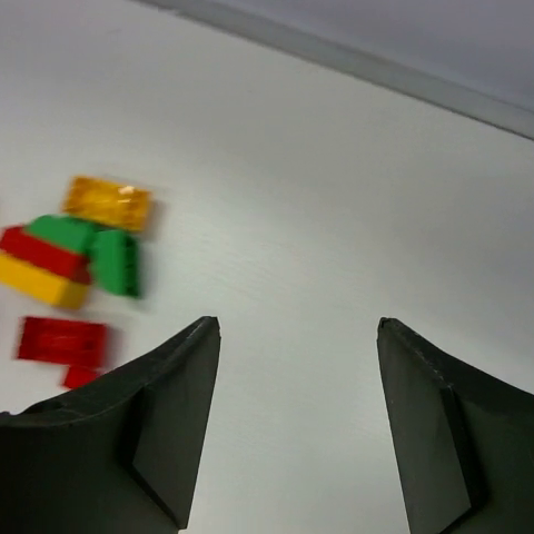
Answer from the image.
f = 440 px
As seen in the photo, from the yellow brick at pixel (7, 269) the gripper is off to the right.
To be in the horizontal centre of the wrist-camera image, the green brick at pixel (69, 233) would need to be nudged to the right.
